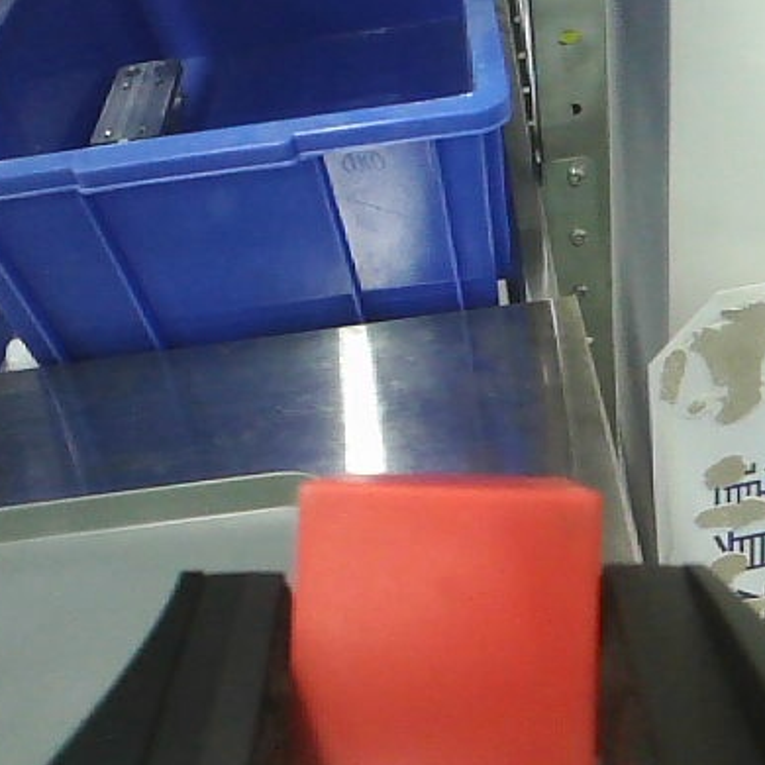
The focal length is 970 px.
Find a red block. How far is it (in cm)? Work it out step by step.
Pixel: (448, 595)
Endpoints: (292, 636), (596, 643)
Size in pixels = √((596 − 292)² + (643 − 636)²) = 304 px
Actual size ≈ 3.3 cm
Distance = focal length × actual size ÷ size in pixels = 970 × 3.3 ÷ 304 = 10.5 cm
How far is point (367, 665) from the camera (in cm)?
10.5
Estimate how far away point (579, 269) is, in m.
0.717
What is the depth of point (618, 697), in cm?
9.9
